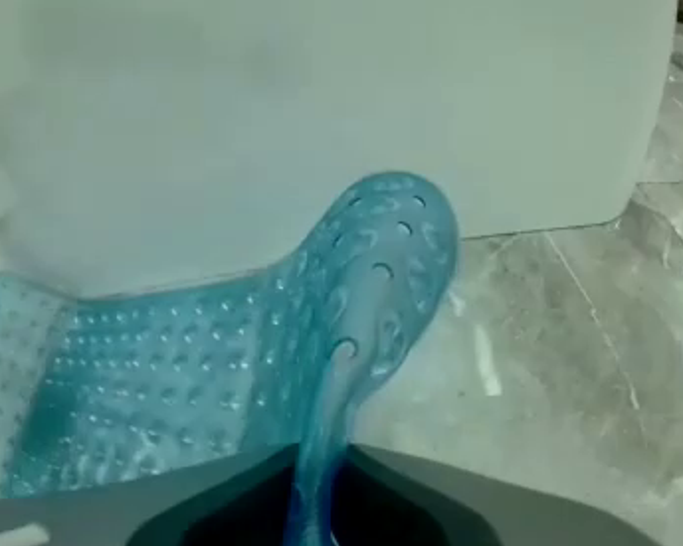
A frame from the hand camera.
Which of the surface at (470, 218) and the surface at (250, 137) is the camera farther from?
the surface at (470, 218)
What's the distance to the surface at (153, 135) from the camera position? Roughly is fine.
0.25 m
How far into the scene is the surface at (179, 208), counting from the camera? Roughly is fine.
0.31 m
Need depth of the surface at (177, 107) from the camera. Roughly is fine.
0.23 m
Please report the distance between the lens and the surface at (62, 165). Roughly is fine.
0.26 m
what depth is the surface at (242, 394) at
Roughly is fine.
0.26 m
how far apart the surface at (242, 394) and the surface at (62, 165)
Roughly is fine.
0.33 m
